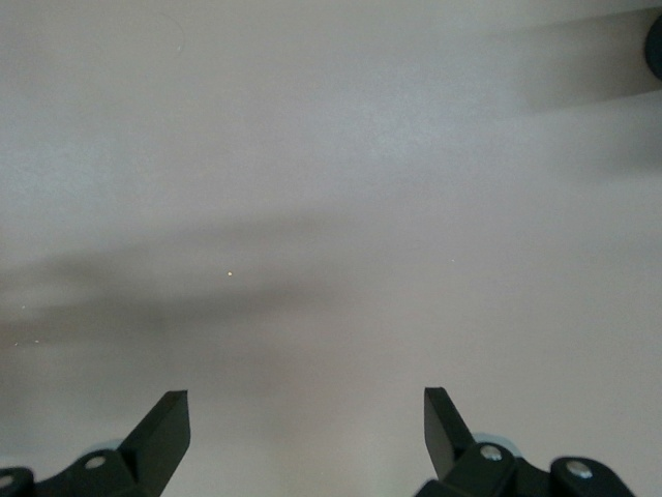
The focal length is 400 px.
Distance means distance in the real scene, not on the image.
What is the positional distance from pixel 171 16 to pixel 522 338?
0.643 meters

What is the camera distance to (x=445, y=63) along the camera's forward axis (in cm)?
50.5

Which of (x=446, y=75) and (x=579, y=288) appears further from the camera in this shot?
(x=579, y=288)

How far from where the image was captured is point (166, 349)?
59.2 centimetres

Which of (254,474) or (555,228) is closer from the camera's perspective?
(555,228)

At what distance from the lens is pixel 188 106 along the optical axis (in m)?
0.523

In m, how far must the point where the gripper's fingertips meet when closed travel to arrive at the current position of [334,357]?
0.435

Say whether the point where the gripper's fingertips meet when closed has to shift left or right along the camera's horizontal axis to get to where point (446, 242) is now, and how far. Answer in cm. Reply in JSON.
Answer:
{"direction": "right", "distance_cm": 16.6}

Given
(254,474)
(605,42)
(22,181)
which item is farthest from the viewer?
(254,474)

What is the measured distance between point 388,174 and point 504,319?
0.265 m

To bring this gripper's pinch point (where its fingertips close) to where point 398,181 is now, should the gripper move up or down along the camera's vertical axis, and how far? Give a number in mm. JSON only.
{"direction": "up", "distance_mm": 151}

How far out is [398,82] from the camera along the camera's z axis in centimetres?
51.1

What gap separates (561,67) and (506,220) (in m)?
0.201

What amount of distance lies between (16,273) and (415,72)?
24.61 inches

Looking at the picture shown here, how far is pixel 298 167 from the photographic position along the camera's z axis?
53.5 centimetres

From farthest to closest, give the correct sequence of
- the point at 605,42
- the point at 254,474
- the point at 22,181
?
the point at 254,474 > the point at 22,181 > the point at 605,42

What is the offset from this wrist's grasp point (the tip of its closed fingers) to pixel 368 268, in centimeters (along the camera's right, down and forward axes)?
(6.0, -3.4, 39.6)

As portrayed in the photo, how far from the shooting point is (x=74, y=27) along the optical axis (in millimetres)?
508

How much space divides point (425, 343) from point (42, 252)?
56.5 centimetres

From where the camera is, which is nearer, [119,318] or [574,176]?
[574,176]

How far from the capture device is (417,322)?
0.574m

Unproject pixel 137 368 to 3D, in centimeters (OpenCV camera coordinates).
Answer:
(-29.6, 17.8, 59.9)

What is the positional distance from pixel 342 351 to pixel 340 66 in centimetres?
39.0

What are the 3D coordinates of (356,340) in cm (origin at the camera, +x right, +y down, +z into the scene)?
(3.3, 13.0, 58.1)

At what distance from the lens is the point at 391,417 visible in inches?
23.81

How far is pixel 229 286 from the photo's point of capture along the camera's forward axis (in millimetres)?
571

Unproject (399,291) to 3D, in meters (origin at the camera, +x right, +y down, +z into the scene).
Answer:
(0.093, 0.058, 0.565)
